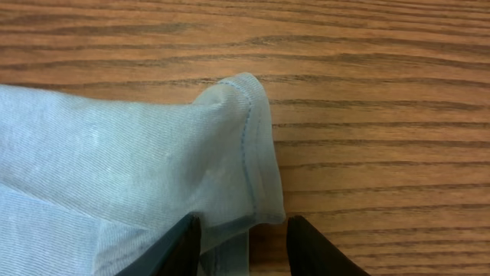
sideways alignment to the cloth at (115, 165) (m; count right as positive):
-0.055
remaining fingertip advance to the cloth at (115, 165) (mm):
19
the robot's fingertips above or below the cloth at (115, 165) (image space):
below
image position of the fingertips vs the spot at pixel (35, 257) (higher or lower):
higher
